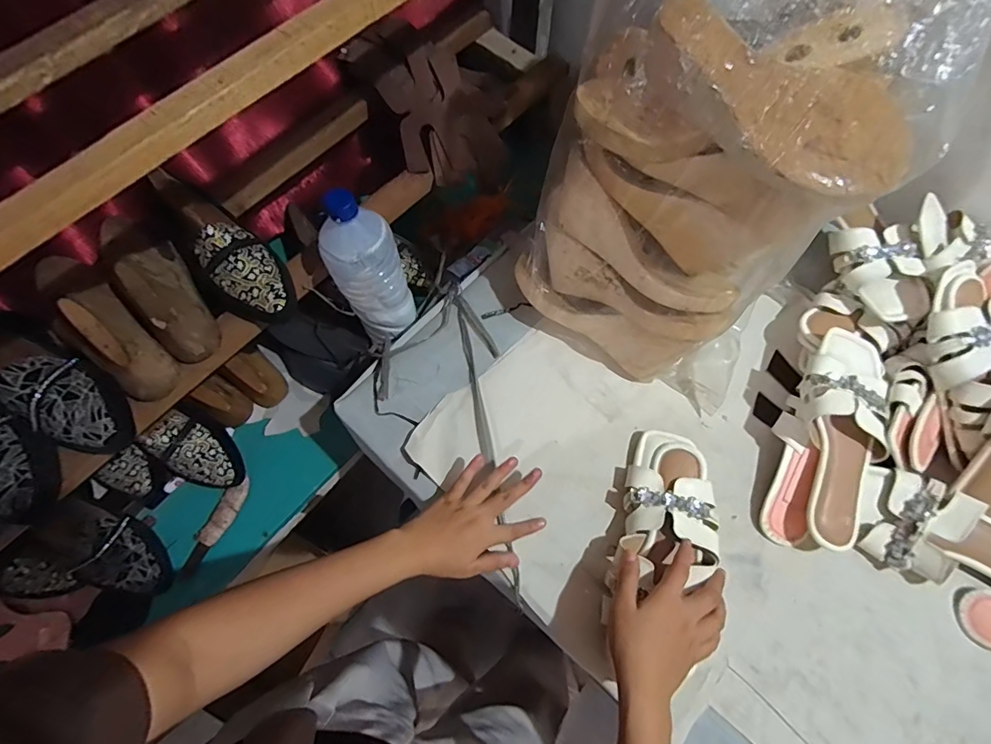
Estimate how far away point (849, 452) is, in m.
0.484
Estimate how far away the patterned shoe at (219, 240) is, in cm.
53.5
